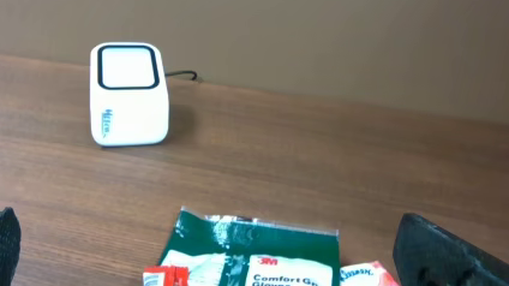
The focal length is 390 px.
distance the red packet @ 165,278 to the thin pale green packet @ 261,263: 71 mm
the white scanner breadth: 87 mm
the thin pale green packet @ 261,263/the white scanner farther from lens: the white scanner
